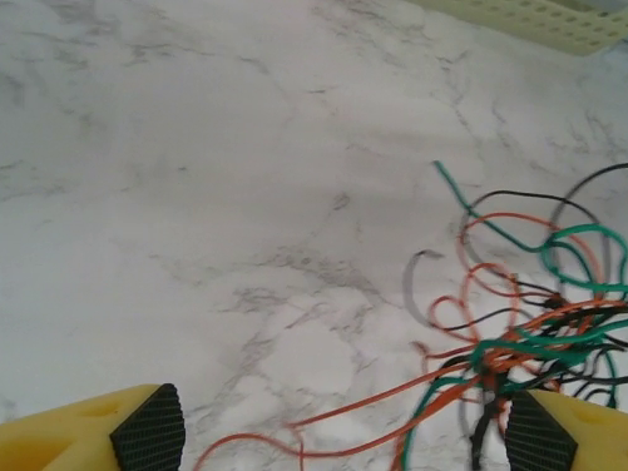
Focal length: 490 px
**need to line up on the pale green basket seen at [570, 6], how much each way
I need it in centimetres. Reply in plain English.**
The move is 15.1cm right and 6.3cm up.

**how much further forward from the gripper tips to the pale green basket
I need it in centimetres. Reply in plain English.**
Estimated 31.1cm.

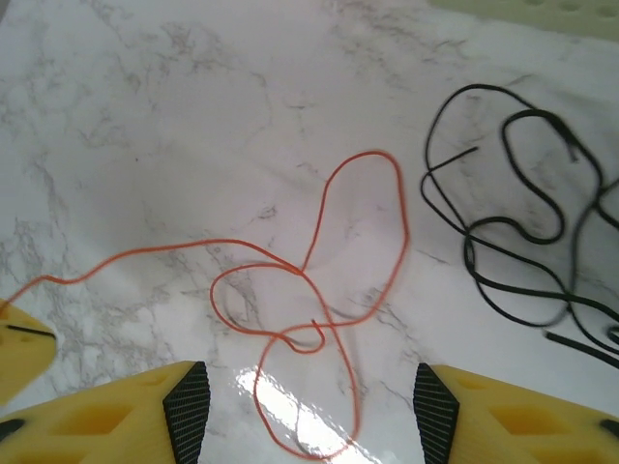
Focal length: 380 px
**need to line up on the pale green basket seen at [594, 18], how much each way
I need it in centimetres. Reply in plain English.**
The move is 12.2cm right and 8.5cm up.

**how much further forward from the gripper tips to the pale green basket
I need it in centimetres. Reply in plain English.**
Estimated 12.2cm.

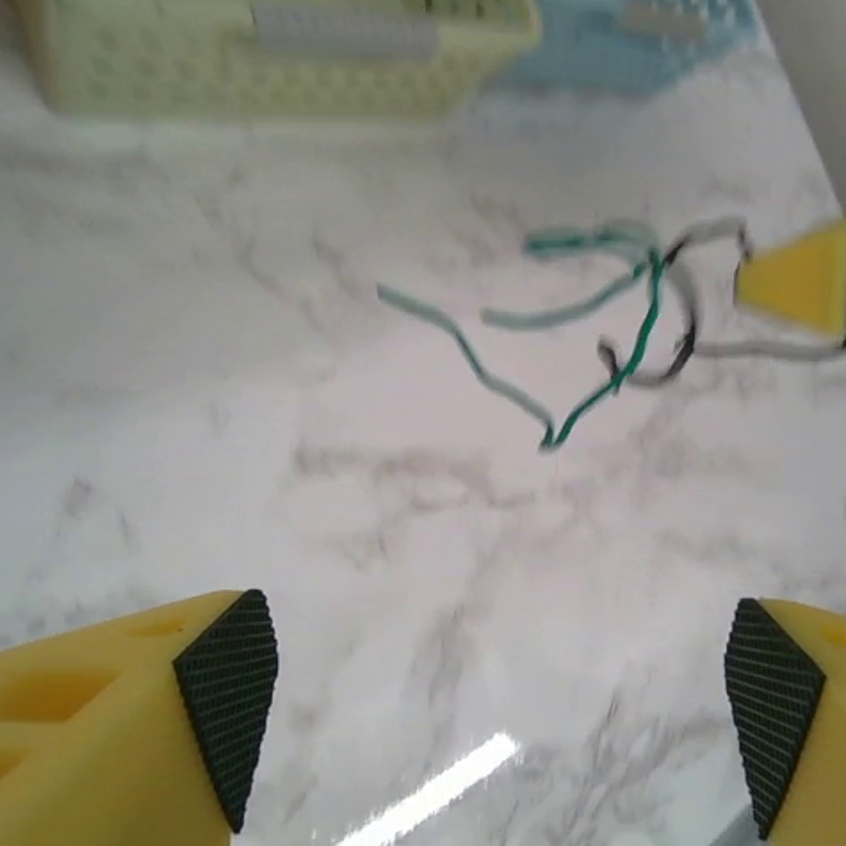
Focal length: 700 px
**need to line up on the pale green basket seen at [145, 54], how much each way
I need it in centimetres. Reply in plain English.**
The move is 13.3cm left and 6.6cm up.

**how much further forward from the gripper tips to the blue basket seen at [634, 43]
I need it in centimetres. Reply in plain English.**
Estimated 40.0cm.

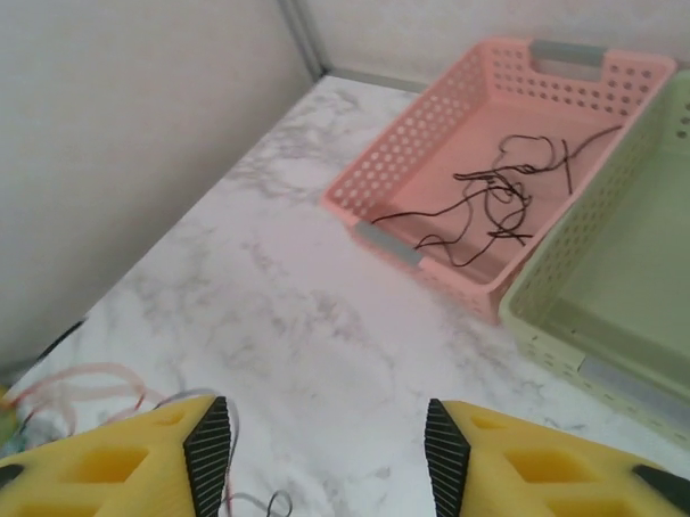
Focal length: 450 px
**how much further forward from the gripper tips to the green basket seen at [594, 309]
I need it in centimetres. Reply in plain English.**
Estimated 25.2cm.

